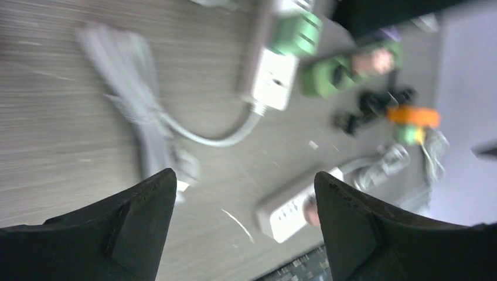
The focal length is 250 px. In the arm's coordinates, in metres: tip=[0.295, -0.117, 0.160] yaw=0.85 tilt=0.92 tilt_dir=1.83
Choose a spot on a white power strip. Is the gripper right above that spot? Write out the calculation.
White power strip: pixel (282, 220)
Going straight down, the gripper lands at: (174, 145)
Offset right in the picture ≈ 0.149 m
Offset up in the picture ≈ -0.122 m
Picture right, in the arm's axes = (cos(yaw), sin(yaw)) = (cos(0.85), sin(0.85)) = (0.660, 0.751)
Picture up, in the arm's axes = (-sin(yaw), cos(yaw)) = (-0.751, 0.660)
Move = offset right × picture right + offset up × picture up = 0.149 × (0.660, 0.751) + (-0.122) × (-0.751, 0.660) = (0.190, 0.031) m
Target = tip + move = (0.295, -0.117) + (0.190, 0.031) = (0.485, -0.086) m
Distance to move = √(0.190² + 0.031²) = 0.193 m
Lined up (within 0.02 m)? 0.193 ≥ 0.02, so no
